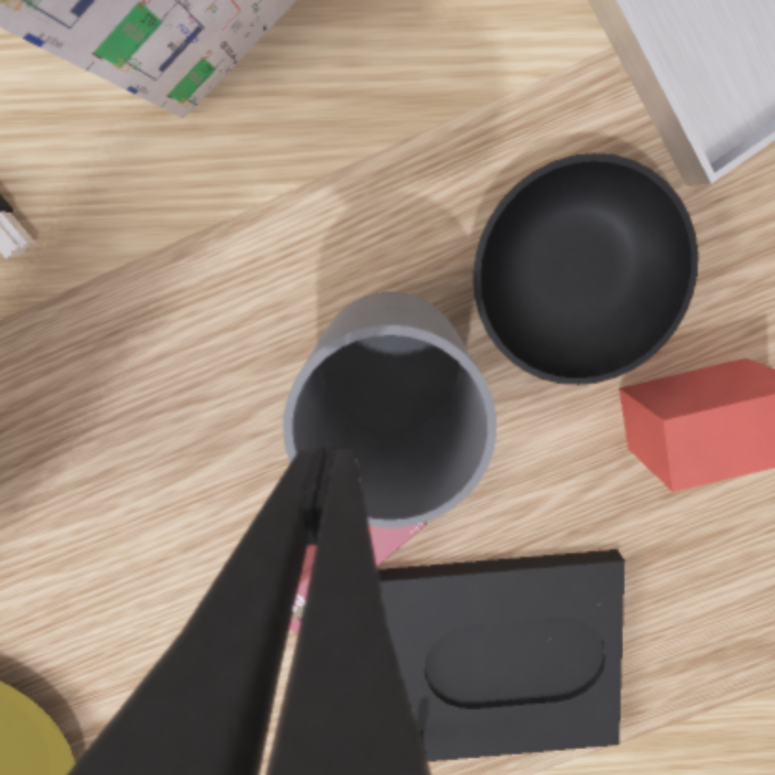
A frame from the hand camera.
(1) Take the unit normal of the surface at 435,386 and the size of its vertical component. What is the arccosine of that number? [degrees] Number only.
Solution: 0
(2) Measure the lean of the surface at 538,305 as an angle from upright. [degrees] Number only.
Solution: 88
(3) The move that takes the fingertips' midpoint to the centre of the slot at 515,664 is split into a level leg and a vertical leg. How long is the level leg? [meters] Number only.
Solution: 0.186
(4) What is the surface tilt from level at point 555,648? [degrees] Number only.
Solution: 0
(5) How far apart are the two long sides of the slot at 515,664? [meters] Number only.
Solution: 0.053
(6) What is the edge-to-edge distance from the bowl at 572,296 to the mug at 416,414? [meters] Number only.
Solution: 0.011
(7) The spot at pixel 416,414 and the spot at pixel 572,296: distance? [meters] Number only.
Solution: 0.089
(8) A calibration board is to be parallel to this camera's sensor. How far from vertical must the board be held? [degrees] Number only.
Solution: 75
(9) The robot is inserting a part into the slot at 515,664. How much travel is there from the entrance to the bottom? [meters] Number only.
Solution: 0.004
